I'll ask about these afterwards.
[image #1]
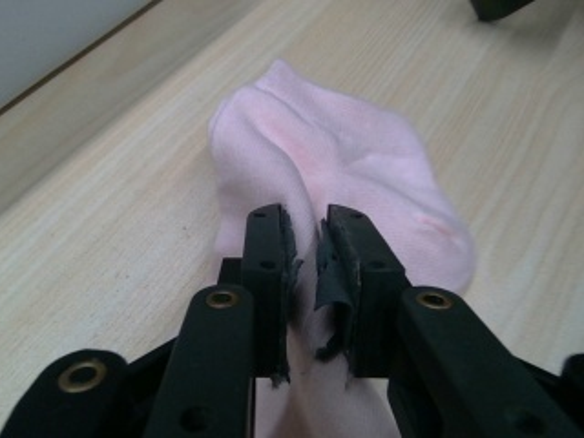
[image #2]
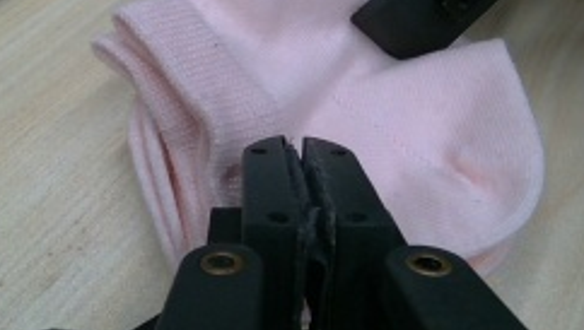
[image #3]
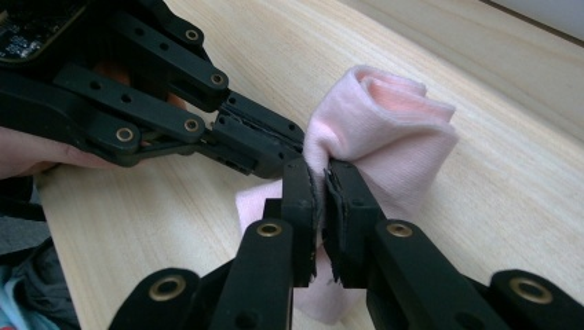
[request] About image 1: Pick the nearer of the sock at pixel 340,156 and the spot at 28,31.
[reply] Looks like the sock at pixel 340,156.
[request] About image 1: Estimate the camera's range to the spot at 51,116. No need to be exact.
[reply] Close to 163 mm.
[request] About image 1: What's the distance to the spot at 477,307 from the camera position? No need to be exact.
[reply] It's roughly 135 mm from the lens.
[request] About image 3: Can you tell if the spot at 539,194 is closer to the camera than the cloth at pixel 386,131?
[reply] No.
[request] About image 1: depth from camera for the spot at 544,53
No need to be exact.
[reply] The spot at 544,53 sits about 200 mm away.
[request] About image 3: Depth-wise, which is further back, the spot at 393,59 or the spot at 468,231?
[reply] The spot at 393,59 is the more distant one.
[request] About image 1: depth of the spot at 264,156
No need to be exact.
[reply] Close to 115 mm.
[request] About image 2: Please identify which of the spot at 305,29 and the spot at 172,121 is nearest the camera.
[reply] The spot at 172,121 sits closer.
